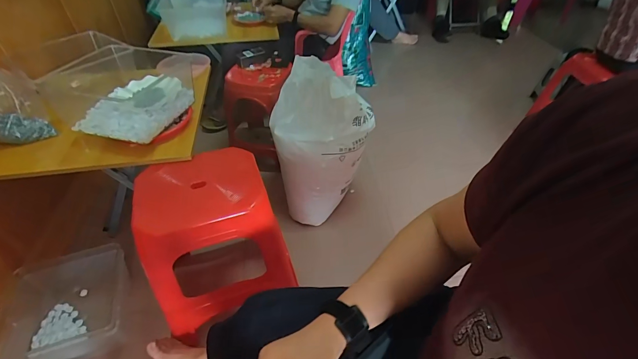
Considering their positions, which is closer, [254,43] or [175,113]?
[175,113]

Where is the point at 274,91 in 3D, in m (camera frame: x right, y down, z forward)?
(-0.190, -0.374, 1.371)

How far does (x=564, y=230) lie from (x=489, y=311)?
8.1 cm

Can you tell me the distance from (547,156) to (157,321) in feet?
3.802

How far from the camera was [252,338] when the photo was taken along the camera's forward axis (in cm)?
60.9

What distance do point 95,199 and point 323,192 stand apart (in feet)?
2.963

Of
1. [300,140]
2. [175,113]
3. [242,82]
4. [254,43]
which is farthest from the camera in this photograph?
[254,43]

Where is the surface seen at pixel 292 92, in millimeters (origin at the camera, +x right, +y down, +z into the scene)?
(-91, -303, 1123)

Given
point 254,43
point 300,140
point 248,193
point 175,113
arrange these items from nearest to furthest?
point 248,193, point 175,113, point 300,140, point 254,43

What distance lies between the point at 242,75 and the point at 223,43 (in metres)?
0.309

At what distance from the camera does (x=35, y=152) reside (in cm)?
97.2

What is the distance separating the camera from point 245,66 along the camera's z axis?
1514mm

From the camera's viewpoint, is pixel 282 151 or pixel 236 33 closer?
pixel 282 151

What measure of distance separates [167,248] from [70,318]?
594mm

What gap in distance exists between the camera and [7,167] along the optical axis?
953 millimetres

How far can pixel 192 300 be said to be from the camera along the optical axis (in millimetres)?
893

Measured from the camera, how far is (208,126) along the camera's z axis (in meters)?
1.886

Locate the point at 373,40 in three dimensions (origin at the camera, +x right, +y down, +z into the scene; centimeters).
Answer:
(45.3, -114.6, 266.5)

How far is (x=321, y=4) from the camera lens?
5.340ft

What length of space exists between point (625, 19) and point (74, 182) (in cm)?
224.5

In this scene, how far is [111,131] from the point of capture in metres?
0.881

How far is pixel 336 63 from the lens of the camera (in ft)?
6.144

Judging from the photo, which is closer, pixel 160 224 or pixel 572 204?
pixel 572 204
